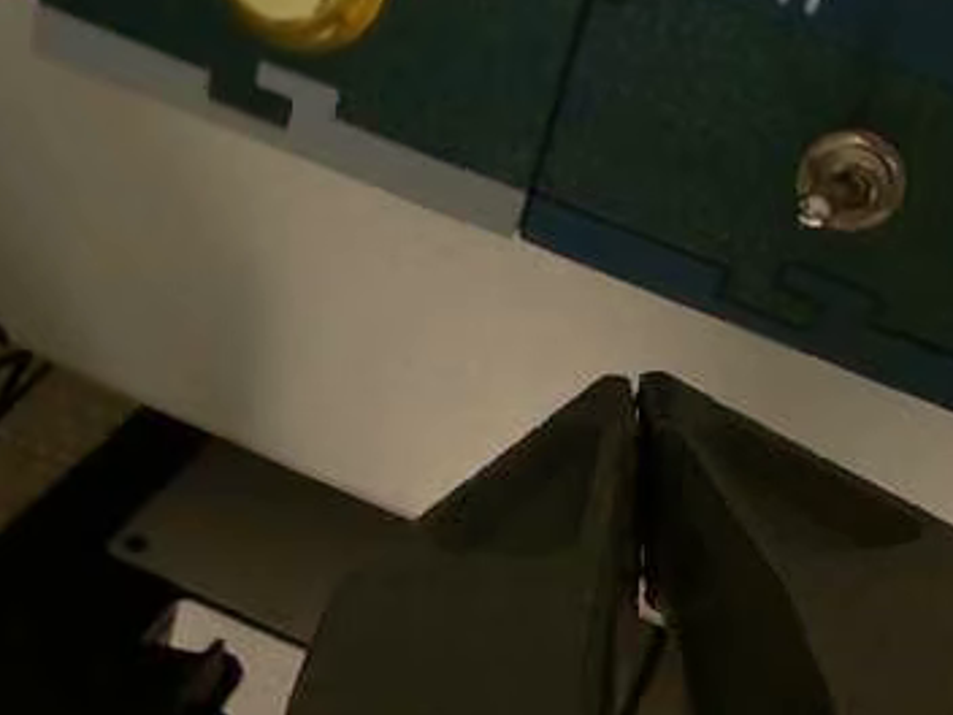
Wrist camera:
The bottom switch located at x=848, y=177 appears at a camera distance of 18.3 cm.
